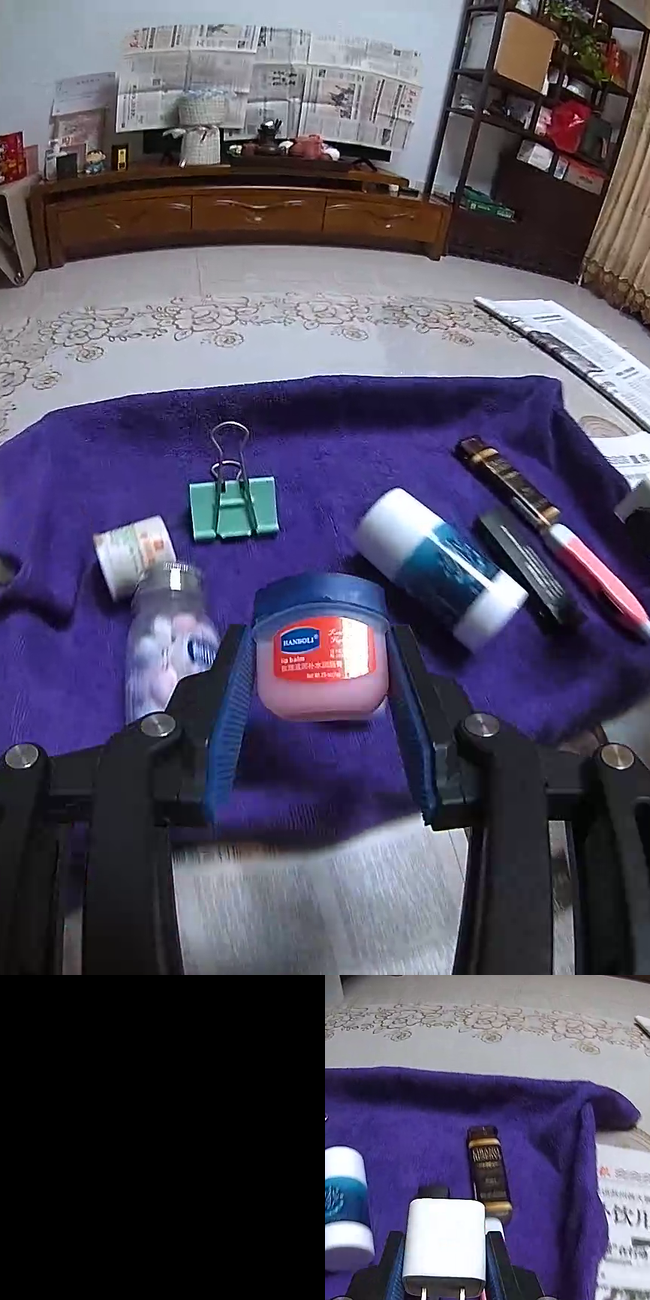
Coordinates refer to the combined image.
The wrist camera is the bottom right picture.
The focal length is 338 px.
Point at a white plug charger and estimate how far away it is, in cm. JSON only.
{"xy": [443, 1248], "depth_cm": 10.4}
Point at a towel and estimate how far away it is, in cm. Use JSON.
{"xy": [416, 1110], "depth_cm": 28.3}
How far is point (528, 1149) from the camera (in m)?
0.244
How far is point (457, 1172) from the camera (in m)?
0.237
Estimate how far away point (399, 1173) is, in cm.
24.3
